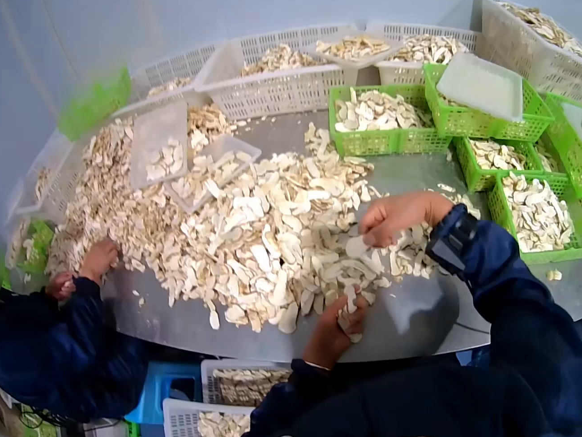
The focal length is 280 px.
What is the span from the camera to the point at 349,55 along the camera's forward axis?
0.678 metres

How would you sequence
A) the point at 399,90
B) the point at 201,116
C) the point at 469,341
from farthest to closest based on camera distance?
the point at 201,116 > the point at 399,90 > the point at 469,341

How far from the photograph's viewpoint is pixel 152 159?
76.9 centimetres

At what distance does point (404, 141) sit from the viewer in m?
0.660

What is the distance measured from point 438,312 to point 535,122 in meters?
0.537

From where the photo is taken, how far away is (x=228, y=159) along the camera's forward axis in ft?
2.553

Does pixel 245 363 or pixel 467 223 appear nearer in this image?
pixel 467 223

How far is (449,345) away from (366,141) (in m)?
0.534

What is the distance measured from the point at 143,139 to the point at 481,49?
4.337 ft

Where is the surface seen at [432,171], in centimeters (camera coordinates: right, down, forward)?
(37.1, -12.5, 64.9)

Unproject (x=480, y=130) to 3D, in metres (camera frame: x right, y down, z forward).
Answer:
(0.460, -0.216, 0.530)

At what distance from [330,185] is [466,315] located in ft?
1.346

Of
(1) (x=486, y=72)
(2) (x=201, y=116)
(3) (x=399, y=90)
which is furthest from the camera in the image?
(2) (x=201, y=116)

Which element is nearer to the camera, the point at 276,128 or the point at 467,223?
the point at 467,223

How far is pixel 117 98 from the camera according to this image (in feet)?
2.927

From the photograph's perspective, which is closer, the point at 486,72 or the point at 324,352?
the point at 324,352

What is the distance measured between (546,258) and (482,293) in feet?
1.083

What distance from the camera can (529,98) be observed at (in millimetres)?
502

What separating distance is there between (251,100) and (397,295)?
0.743 meters

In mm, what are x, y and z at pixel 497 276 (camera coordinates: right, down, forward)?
(292, 90, 306)

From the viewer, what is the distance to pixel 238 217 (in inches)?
21.26

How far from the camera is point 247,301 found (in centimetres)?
55.2

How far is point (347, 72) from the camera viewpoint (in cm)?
71.5
